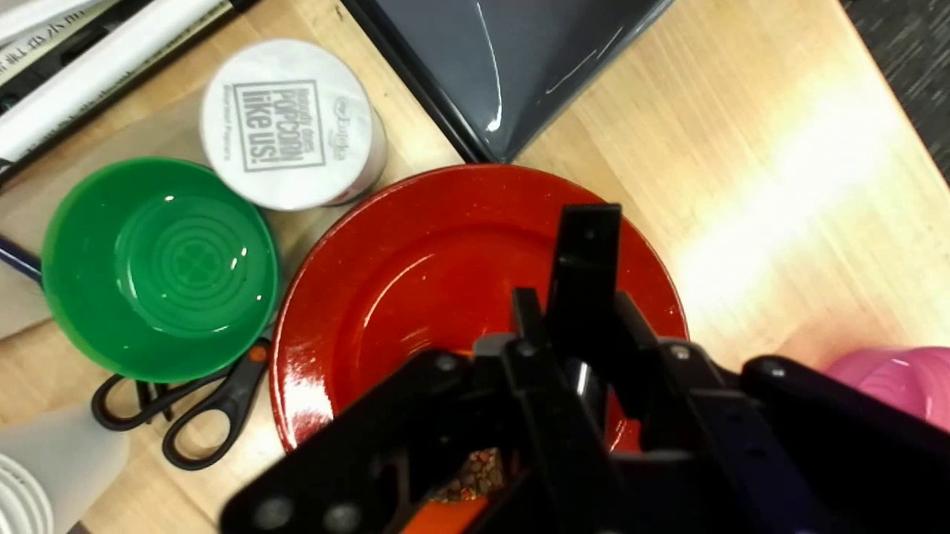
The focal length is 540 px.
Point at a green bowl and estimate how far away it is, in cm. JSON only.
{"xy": [159, 270], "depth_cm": 32.4}
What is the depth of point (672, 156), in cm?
35.4
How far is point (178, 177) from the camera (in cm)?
29.9
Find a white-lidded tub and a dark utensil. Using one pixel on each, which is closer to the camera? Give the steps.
White-lidded tub: at (289, 126), depth ≈ 25.2 cm
Dark utensil: at (590, 241), depth ≈ 15.6 cm
Comparison: 15.6 < 25.2
Closer: dark utensil
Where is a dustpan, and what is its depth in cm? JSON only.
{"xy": [512, 59], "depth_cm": 33.3}
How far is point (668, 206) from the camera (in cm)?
35.8
